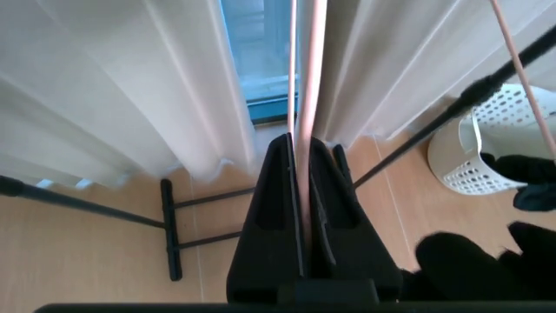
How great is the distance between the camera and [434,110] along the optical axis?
1115mm

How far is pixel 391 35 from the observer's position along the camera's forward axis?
626 millimetres

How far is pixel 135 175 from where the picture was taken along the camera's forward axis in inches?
48.17

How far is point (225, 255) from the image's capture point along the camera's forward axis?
1.11 m

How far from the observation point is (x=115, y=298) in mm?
1054

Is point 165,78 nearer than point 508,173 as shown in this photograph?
Yes

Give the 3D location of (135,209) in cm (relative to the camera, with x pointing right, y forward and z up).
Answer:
(-58.2, 117.8, -22.5)

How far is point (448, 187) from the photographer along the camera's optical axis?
117.9cm

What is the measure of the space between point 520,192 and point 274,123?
929 mm

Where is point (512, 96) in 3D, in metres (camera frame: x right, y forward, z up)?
(0.882, 1.057, 0.220)

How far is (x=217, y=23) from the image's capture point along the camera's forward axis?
45.6 cm

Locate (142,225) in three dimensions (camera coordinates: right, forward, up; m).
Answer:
(-0.544, 1.150, -0.287)

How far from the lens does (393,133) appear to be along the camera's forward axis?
119.2 cm

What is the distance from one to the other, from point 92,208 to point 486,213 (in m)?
1.40

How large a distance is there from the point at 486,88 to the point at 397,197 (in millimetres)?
855

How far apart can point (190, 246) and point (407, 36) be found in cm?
100.4

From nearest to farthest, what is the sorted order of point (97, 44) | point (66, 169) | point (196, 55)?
point (97, 44) → point (196, 55) → point (66, 169)

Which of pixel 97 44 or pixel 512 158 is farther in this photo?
pixel 512 158

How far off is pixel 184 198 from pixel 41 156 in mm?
502

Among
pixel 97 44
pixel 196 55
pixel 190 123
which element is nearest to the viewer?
pixel 97 44

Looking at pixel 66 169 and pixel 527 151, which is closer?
pixel 66 169

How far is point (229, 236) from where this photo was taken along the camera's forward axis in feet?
3.69

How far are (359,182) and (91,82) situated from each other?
0.85 meters
